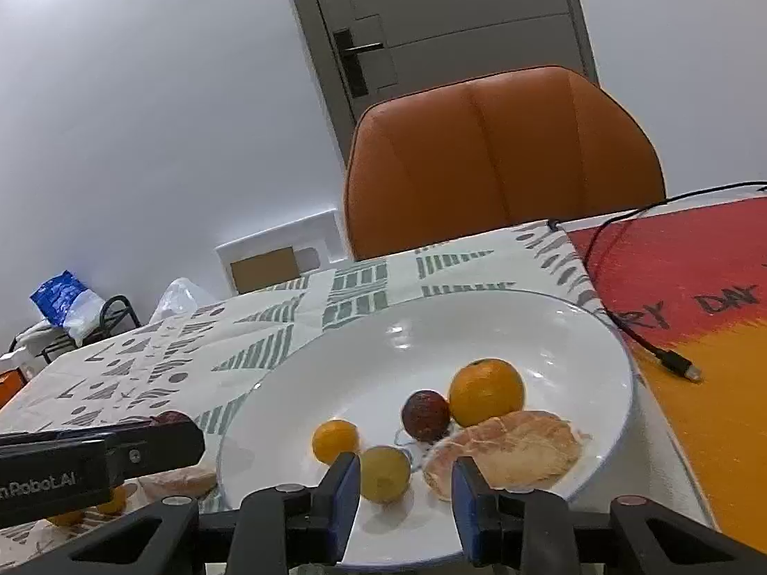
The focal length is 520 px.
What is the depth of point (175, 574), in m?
0.070
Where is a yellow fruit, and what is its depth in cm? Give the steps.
Location: (385, 474)
Edge pixels: (385, 445), (385, 506)
Span in the image = 506 - 445 = 61 px
Real span: about 2.8 cm
Distance from the camera = focal length * real span / span in the image = 520 * 2.8 / 61 = 23.9 cm
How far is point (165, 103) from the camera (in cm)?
152.7
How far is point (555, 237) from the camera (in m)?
0.437
